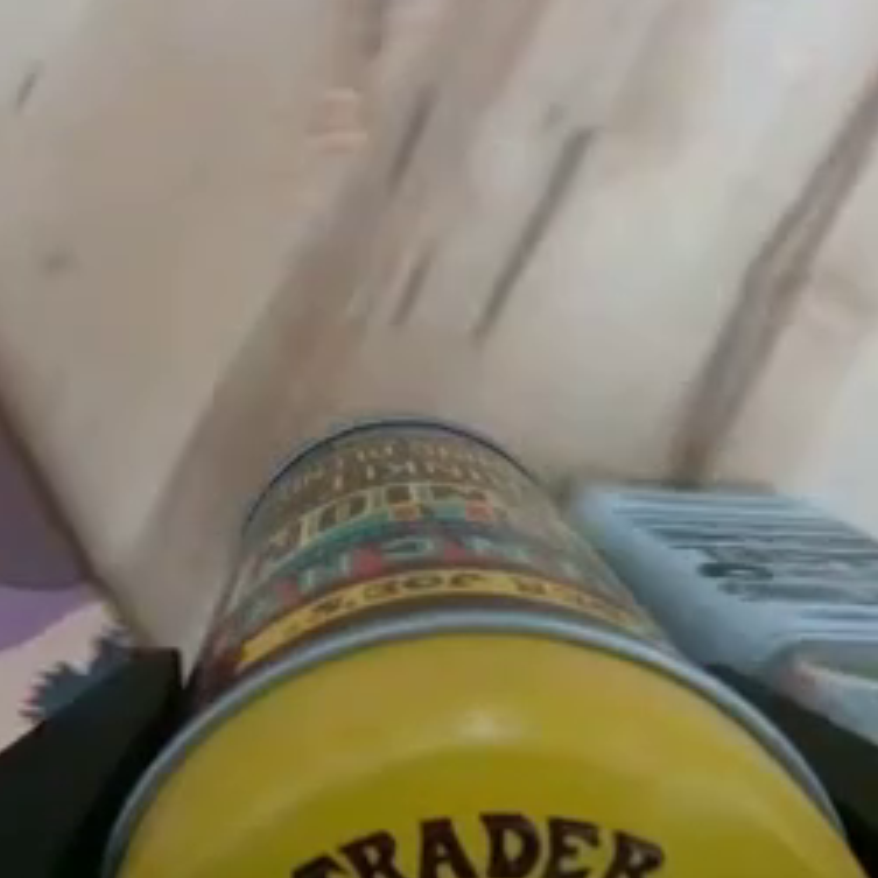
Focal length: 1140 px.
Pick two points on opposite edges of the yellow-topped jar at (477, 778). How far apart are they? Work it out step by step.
Actual size ≈ 4.1 cm
Edges: (141, 778), (816, 778)
Size in pixels = 816 − 141 = 675 px
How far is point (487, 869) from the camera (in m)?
0.061
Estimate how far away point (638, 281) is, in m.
0.181
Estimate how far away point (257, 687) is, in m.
0.071
